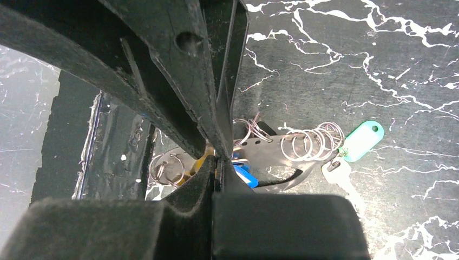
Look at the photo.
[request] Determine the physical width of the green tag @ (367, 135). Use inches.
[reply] 0.9 inches
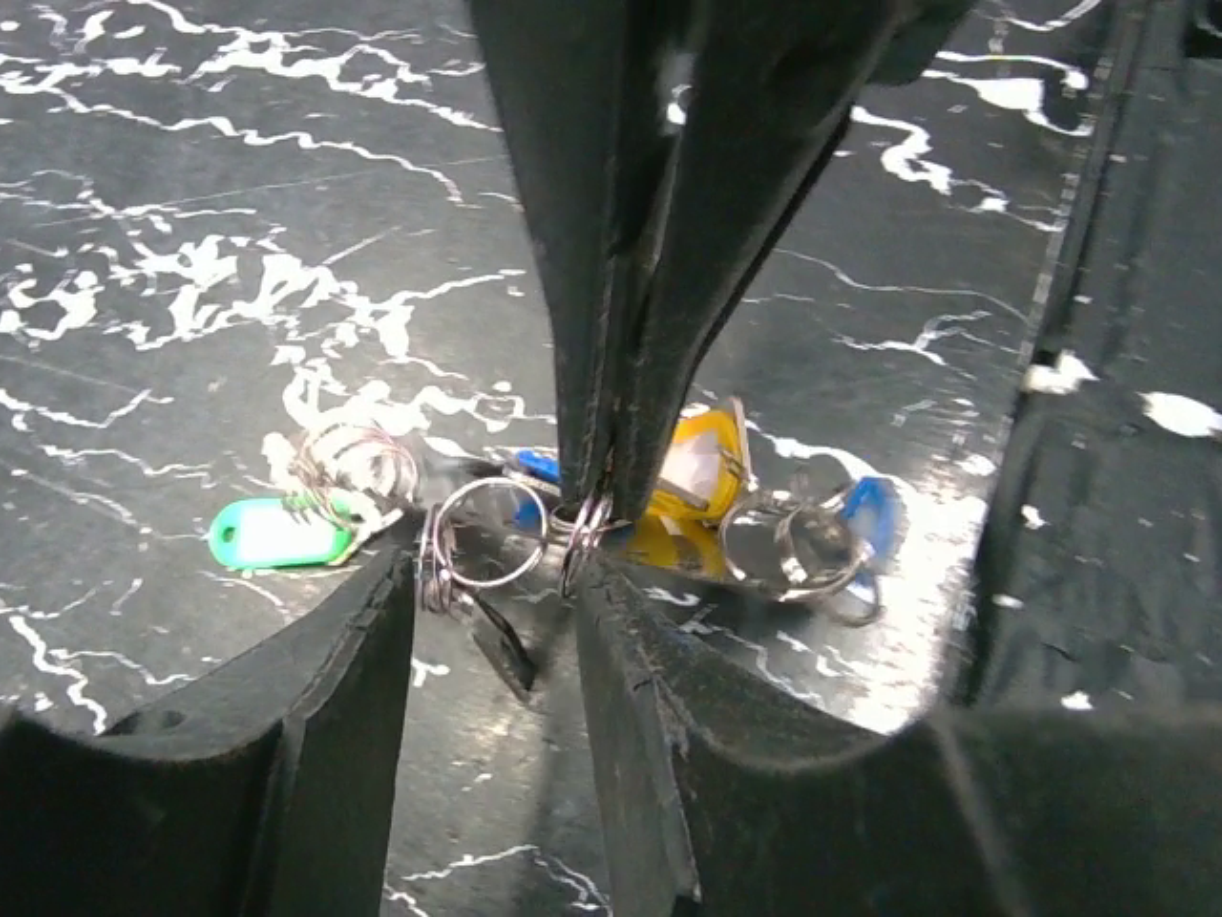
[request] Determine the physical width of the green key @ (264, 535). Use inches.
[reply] 0.9 inches
